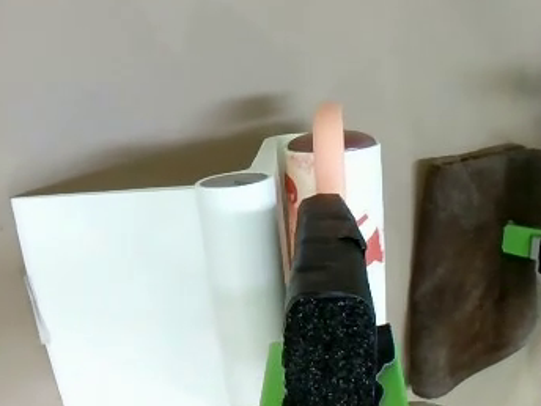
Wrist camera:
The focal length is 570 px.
The camera's distance to the lint roller located at (335, 178) comes out to 0.19 meters.
The 3D distance between the lint roller located at (335, 178) and pixel (521, 10) comes to 0.30 meters.
The distance between the lens and pixel (274, 247) is 0.18 meters.
The depth of pixel (521, 10) exceeds that of pixel (63, 7) by 0.17 meters.
From the viewpoint of this photo, pixel (511, 147) is 0.39 meters away.
How much farther pixel (409, 158) is than pixel (25, 66) from the camera: 0.13 meters.
